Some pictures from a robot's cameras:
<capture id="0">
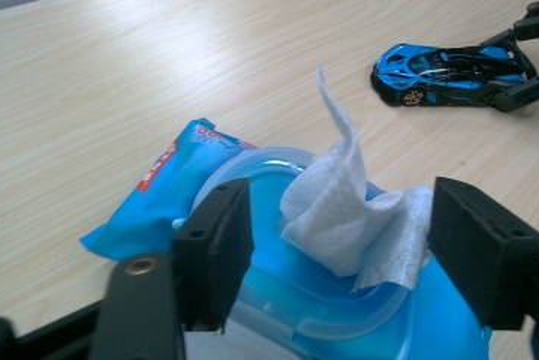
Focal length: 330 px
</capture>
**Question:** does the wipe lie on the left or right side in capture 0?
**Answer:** right

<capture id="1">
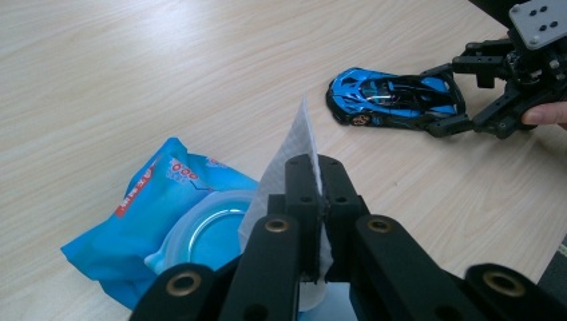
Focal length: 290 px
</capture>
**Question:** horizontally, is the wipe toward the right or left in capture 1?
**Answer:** left

